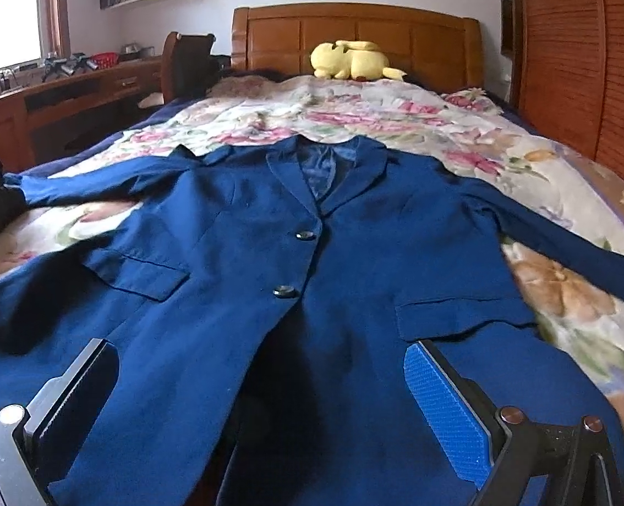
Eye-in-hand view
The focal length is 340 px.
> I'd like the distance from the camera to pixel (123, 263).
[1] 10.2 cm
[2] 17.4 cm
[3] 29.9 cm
3
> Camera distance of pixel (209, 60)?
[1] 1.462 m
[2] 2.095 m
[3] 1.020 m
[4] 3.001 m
1
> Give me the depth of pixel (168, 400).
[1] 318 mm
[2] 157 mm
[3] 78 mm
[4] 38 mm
2
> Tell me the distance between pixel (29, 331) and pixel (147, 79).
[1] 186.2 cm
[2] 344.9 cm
1
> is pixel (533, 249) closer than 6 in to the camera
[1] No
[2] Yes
1
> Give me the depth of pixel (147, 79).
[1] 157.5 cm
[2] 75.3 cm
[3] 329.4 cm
1
